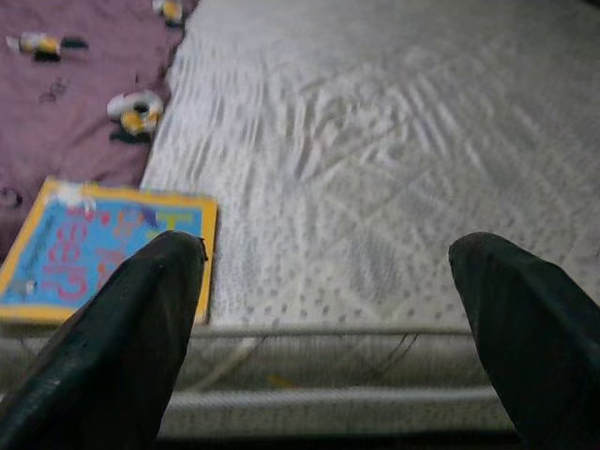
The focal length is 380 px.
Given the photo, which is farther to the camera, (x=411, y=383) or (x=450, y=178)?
(x=450, y=178)

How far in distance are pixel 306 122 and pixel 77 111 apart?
340mm

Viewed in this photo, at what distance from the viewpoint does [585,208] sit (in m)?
0.51

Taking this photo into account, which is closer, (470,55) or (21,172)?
(21,172)

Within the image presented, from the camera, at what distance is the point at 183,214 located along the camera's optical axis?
434 millimetres

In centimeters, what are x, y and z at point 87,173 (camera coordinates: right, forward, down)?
(-25.7, 46.5, -5.9)

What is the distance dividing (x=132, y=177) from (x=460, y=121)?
0.53m

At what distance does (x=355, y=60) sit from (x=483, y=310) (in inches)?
31.86

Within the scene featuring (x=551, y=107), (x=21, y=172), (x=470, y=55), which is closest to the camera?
(x=21, y=172)

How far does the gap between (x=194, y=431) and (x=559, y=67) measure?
101.0cm

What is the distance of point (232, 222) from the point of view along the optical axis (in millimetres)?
451

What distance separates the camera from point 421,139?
605 mm

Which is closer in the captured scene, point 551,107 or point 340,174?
point 340,174

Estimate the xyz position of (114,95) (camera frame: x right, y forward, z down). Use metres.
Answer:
(-0.288, 0.597, -0.200)

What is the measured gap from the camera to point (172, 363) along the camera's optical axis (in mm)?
80

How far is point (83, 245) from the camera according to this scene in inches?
15.00

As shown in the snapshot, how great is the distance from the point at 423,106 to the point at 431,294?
0.41 m

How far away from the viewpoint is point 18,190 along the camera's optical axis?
0.40 meters

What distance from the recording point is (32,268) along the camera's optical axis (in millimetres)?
353

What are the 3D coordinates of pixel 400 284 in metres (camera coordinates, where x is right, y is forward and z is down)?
(0.106, 0.403, 0.065)

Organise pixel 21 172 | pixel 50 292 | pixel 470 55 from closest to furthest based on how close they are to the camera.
pixel 50 292 < pixel 21 172 < pixel 470 55

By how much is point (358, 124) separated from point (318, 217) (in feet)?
0.76

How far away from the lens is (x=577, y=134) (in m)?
0.65
